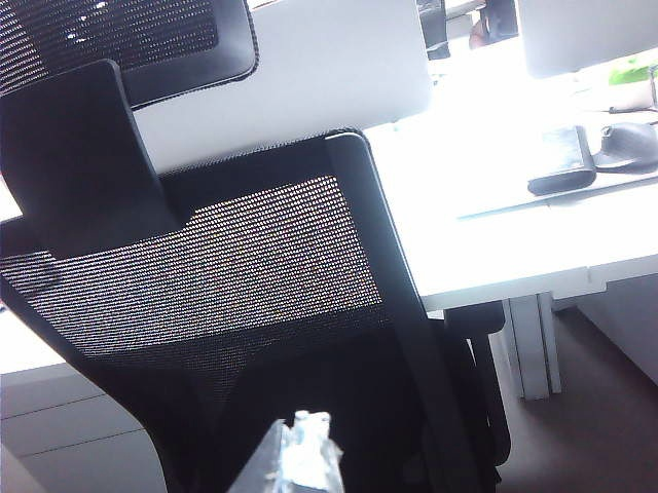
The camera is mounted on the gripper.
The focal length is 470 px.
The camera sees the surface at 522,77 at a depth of 1183 mm.
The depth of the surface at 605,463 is 1125 mm.
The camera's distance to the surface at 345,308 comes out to 484 mm.
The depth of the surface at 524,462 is 1193 mm.
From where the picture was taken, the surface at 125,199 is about 383 mm away.
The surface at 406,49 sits 1078 mm from the camera.
